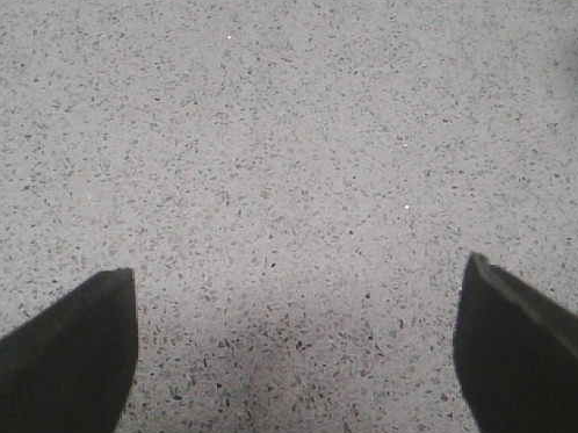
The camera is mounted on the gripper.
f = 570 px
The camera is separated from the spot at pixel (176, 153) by 29.8 centimetres.
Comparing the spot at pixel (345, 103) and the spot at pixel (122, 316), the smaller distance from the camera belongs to the spot at pixel (122, 316).
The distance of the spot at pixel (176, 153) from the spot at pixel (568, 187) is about 21.6 centimetres.
